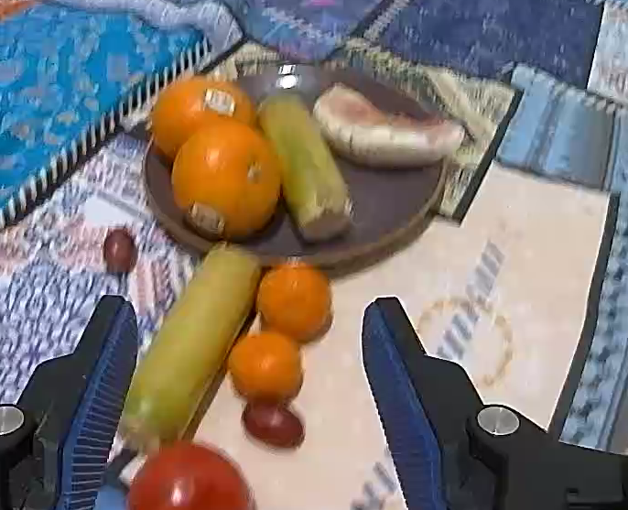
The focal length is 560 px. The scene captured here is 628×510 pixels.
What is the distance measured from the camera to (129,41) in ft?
1.45

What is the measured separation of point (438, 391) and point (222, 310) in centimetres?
18.7

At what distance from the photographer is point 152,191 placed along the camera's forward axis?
33.6 cm

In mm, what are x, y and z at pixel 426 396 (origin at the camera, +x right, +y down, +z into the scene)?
(19, 23, 90)

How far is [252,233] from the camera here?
322 mm

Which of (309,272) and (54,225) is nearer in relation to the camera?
(309,272)

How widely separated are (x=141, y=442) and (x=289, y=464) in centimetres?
6.5

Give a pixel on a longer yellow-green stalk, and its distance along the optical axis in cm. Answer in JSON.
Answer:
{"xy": [194, 343], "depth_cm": 25.3}

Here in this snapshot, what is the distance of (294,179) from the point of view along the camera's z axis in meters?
0.31

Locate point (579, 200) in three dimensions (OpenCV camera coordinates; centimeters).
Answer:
(17.8, -3.1, 34.8)

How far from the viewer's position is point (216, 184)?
0.29 m

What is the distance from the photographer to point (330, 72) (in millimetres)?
415

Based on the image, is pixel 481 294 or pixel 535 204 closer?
pixel 481 294

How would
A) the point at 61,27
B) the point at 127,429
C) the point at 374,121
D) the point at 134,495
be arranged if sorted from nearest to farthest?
the point at 134,495 < the point at 127,429 < the point at 374,121 < the point at 61,27

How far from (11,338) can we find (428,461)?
0.27 meters

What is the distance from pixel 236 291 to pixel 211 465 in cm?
9.5

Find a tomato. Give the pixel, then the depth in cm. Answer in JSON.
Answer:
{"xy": [189, 499], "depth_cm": 19.3}

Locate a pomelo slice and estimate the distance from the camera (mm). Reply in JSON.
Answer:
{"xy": [386, 128], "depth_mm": 344}

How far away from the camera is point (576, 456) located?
3.07 inches

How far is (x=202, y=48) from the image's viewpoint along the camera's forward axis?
44.1cm

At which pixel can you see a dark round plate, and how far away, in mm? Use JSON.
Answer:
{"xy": [400, 229], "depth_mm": 307}
